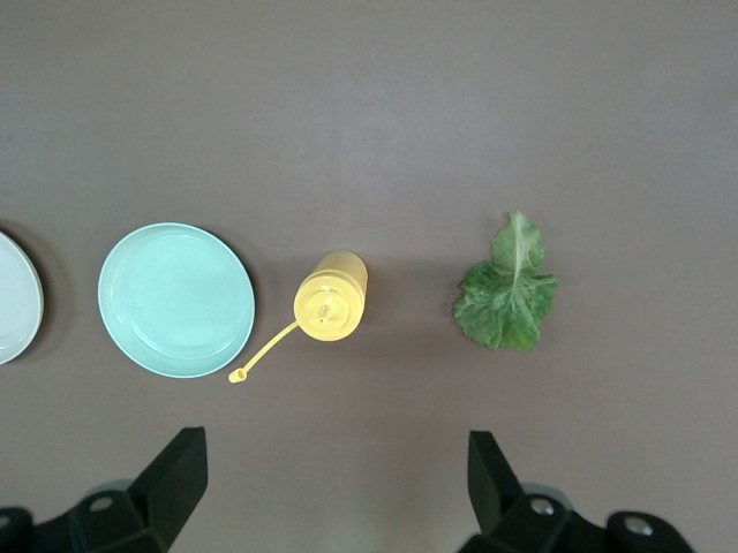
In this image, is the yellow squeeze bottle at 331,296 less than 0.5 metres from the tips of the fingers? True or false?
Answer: True.
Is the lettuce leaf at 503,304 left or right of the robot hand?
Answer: right
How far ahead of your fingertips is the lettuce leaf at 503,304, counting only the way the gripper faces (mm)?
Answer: 375
